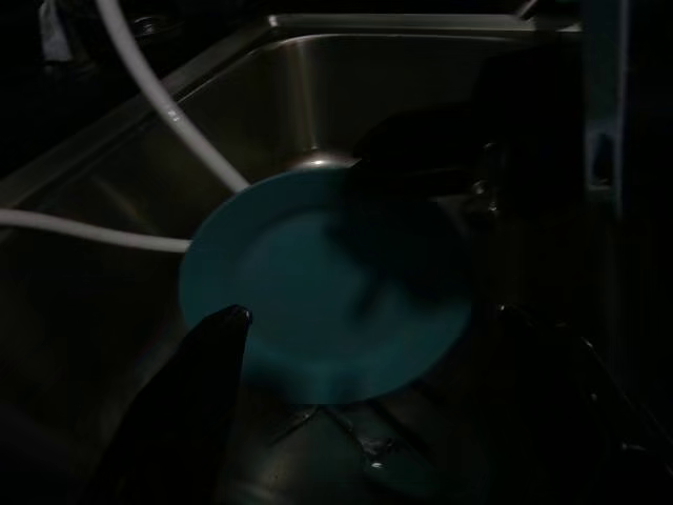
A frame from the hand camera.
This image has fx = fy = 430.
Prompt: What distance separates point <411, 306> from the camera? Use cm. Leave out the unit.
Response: 25.7

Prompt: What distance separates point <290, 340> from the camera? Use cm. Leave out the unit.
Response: 26.0

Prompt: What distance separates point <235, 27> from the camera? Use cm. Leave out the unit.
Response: 41.9

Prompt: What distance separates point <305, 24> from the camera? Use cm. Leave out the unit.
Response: 43.8

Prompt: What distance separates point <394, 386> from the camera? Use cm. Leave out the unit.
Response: 24.1

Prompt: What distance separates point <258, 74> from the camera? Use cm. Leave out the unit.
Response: 44.2

